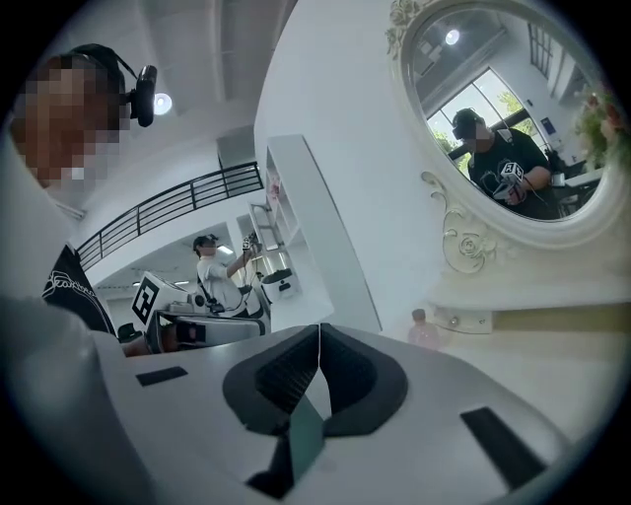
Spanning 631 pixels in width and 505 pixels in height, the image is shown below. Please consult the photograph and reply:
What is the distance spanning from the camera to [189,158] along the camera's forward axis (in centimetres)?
246.9

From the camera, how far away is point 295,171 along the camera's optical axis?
0.81 m

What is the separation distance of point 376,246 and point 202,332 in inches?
26.96

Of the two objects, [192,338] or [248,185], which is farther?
[248,185]

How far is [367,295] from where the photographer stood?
82.9 cm

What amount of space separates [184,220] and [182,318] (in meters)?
3.13

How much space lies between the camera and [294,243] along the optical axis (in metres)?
1.26

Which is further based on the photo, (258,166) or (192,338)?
(258,166)

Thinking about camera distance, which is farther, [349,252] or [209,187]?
[209,187]

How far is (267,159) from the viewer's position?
0.93 metres

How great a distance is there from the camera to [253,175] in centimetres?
275.6

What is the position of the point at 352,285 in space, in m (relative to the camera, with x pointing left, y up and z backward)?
(-0.204, -0.188, -0.809)

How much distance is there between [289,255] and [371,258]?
34.51 inches

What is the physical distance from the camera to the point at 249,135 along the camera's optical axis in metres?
2.97

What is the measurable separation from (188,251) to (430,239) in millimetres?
3819

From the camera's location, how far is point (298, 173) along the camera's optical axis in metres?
0.81

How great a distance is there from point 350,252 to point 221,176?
3187 mm

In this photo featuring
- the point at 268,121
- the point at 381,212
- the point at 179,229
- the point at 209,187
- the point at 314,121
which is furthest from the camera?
the point at 209,187

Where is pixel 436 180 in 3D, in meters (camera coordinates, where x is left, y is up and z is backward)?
(-0.314, 0.188, -0.303)

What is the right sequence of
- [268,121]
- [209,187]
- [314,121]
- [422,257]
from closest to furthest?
1. [422,257]
2. [314,121]
3. [268,121]
4. [209,187]

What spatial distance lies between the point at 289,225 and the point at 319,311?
59.6cm

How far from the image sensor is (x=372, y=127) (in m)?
0.43

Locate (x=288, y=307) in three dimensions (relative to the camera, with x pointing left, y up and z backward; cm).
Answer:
(23.3, -46.7, -120.0)
